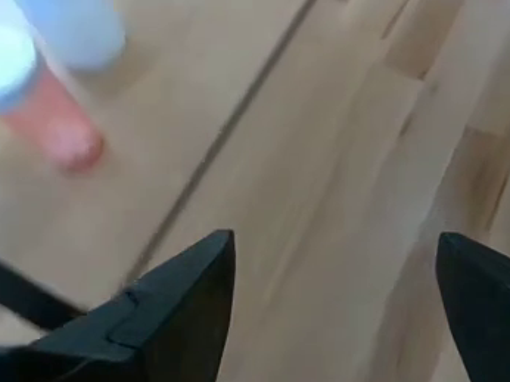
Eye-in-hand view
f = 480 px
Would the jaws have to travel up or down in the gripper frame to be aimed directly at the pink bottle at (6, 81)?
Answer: up
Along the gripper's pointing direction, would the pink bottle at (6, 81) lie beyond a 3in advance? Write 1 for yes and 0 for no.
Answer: 0
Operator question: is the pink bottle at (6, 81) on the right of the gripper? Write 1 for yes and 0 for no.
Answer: 0
